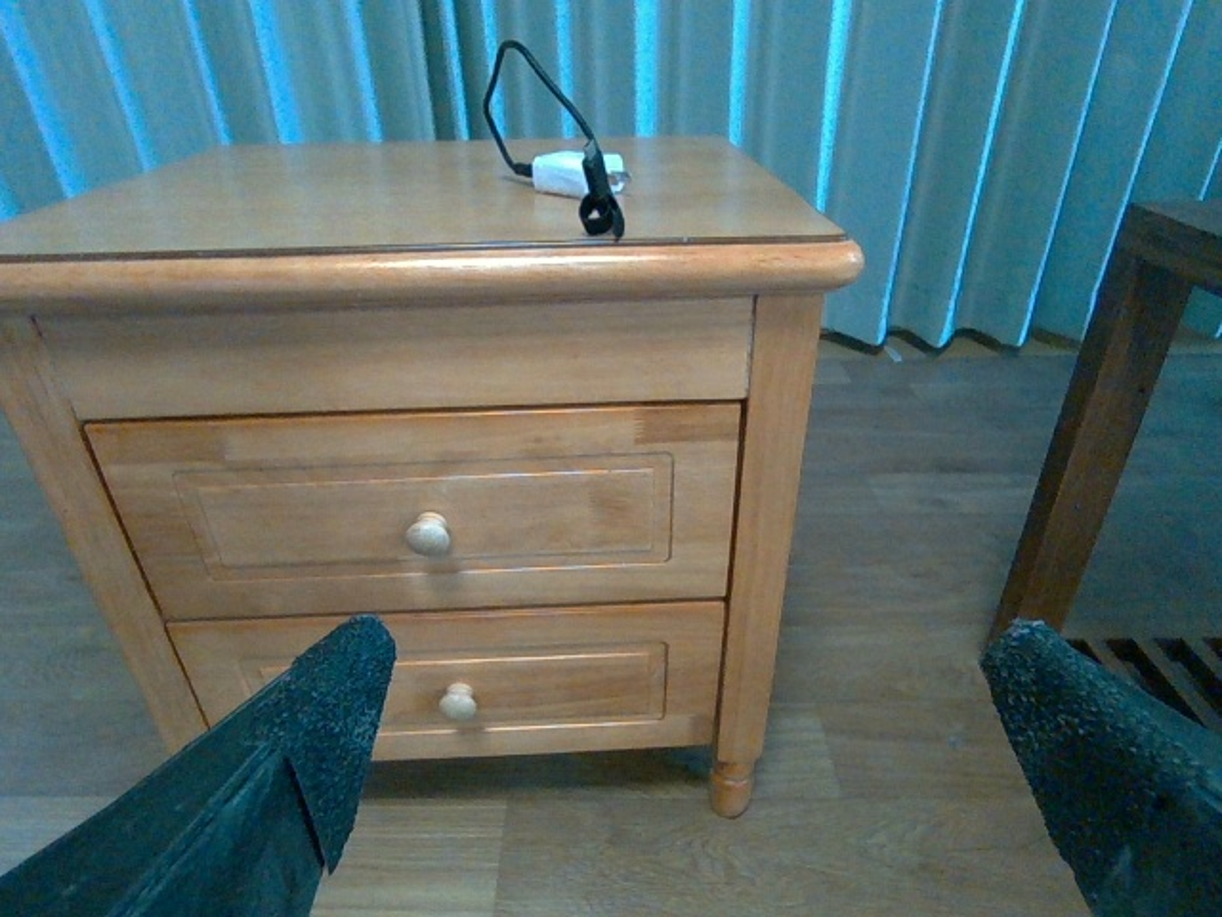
Would the NumPy slice img[:, :img.shape[1] // 2] include the part of the drawer at pixel [256, 516]? -> Yes
Within the frame, could more equal-width items be lined up side by side to the right of the drawer at pixel [256, 516] than to its left? -> Yes
